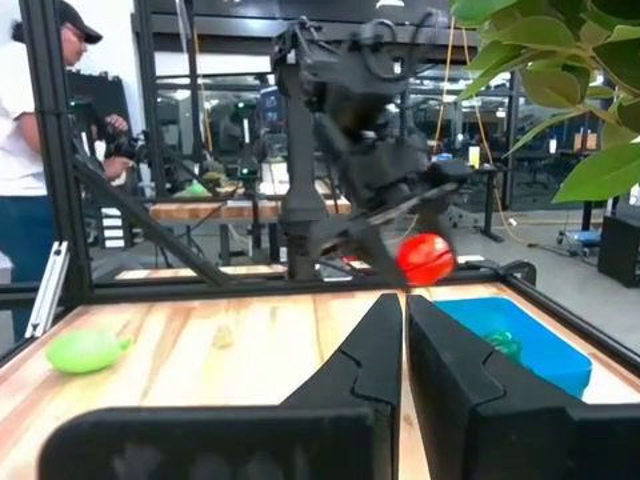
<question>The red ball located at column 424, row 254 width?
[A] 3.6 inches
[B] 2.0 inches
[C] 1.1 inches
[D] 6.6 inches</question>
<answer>B</answer>
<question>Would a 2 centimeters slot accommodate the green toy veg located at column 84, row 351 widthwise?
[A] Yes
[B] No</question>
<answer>B</answer>
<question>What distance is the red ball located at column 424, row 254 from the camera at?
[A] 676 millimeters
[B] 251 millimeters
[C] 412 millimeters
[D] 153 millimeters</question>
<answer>C</answer>
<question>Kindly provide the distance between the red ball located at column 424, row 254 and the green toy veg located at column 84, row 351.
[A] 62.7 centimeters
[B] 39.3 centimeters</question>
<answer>B</answer>
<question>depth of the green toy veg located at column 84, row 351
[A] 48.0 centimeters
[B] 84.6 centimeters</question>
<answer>A</answer>
